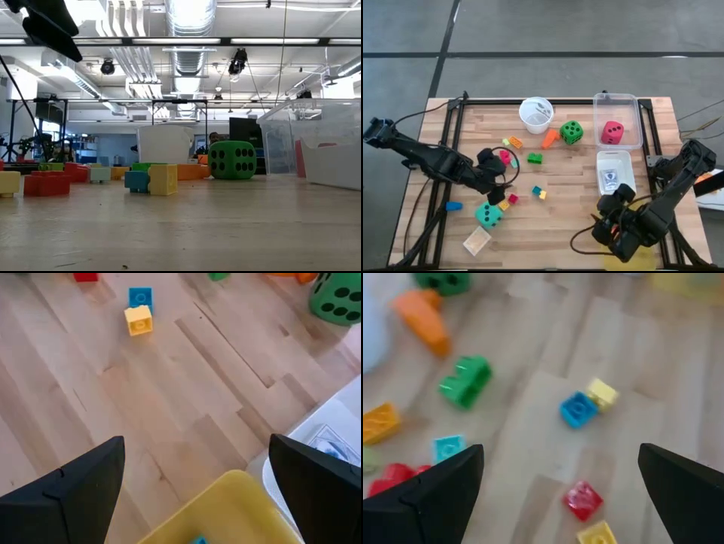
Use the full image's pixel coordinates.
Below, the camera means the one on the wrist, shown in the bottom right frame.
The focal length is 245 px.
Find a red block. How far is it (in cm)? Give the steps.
Location: (582, 498)
Opposite edges: (571, 489), (594, 512)
Apparent span = √((594 - 571)² + (512 - 489)²) = 33 px
Real span ≈ 3.3 cm
Distance = focal length · real span / apparent span = 245 · 3.3 / 33 = 24.5 cm
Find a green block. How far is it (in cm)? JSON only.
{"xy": [465, 381], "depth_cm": 28.4}
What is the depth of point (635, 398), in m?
0.317
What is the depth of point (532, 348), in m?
0.340
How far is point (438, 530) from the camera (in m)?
0.069
